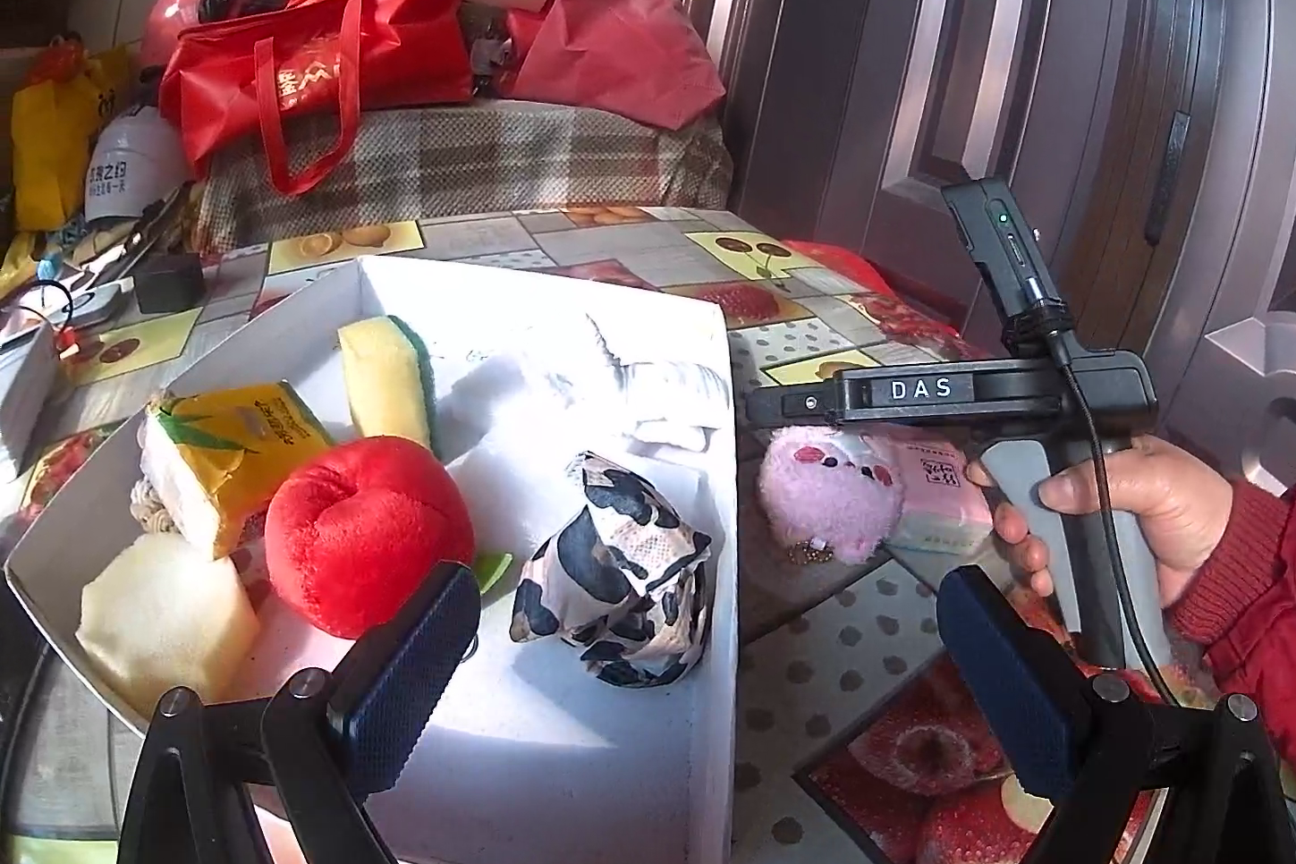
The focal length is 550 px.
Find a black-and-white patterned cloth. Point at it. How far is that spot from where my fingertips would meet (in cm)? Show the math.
Where the fingertips would meet: pixel (706, 567), depth: about 13.1 cm
Black-and-white patterned cloth: pixel (623, 583), depth: about 14.8 cm
Forward = object depth - fingertip depth = 14.8 - 13.1 = 1.7 cm
Right of the fingertips: about -2.3 cm
Down from the fingertips: about 1.0 cm
Total distance = sqrt(forward^2 + right^2 + down^2) = sqrt(1.7^2 + (-2.3)^2 + 1.0^2) = 3.0 cm
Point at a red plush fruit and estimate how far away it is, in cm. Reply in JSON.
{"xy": [355, 530], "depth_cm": 12.7}
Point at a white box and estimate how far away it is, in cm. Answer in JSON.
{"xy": [544, 776], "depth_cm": 12.6}
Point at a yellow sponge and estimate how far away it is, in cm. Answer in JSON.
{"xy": [385, 361], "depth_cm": 18.4}
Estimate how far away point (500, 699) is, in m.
0.143
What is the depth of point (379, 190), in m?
0.548
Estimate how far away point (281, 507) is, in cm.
12.6
